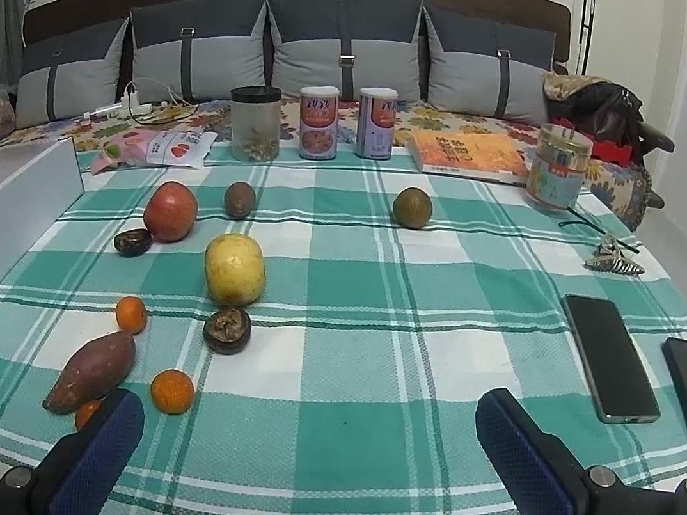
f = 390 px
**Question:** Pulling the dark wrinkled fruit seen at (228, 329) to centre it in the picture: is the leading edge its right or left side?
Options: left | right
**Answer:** right

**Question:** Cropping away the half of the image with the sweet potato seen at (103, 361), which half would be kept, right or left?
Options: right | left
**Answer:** right

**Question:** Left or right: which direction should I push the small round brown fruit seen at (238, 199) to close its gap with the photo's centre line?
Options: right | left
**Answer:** right

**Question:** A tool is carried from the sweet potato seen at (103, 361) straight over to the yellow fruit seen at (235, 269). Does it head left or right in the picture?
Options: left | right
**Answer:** right

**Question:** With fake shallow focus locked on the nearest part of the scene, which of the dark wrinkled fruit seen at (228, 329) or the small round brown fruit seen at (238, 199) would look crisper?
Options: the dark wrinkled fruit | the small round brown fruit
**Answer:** the dark wrinkled fruit

